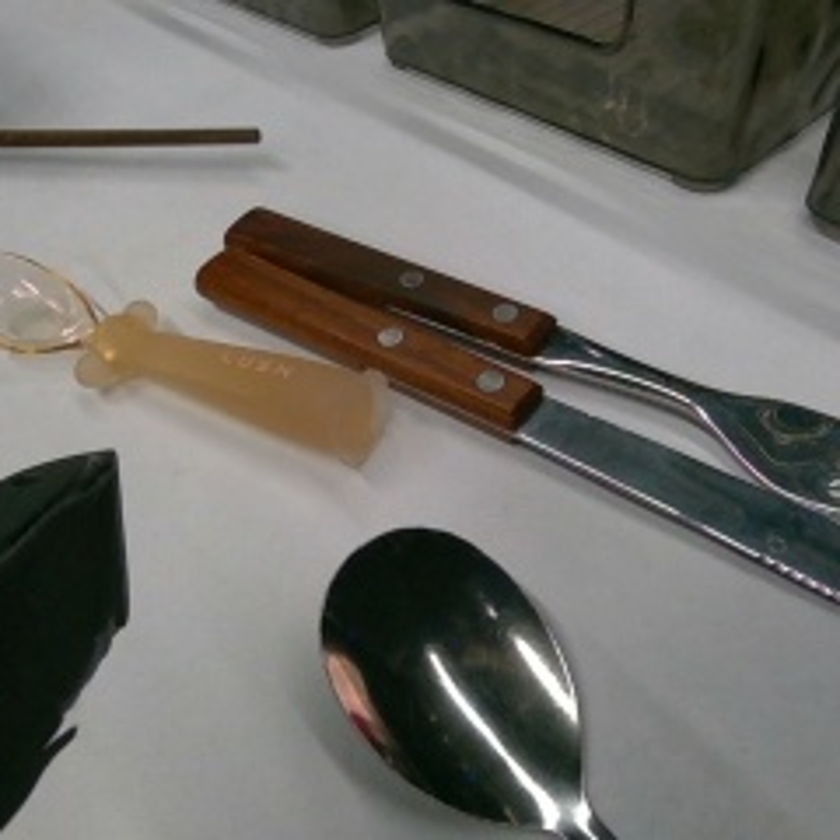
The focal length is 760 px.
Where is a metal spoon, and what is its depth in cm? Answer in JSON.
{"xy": [456, 677], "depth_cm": 11.8}
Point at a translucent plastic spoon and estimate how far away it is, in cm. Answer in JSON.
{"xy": [232, 372], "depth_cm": 17.1}
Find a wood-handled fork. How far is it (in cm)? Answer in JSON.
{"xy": [792, 435], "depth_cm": 15.1}
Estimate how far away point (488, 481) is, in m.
0.157
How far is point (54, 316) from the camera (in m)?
0.206
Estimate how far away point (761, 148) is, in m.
0.209
